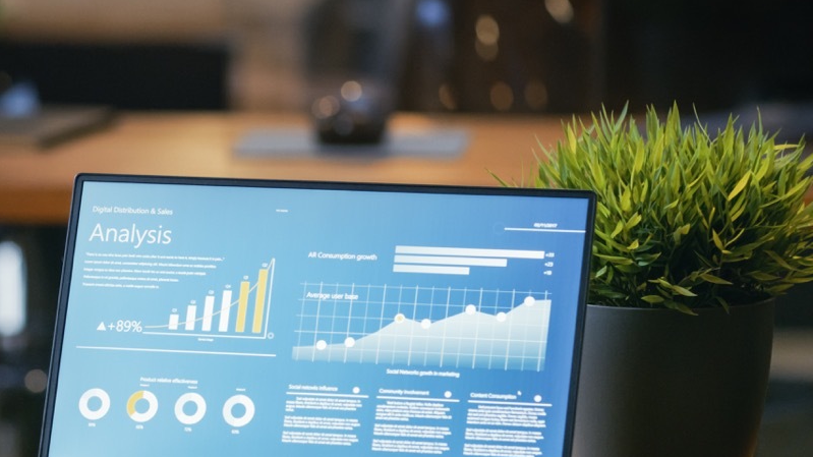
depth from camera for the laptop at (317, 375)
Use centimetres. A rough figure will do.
142 centimetres
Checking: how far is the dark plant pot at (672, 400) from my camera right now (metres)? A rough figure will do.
1.43 metres
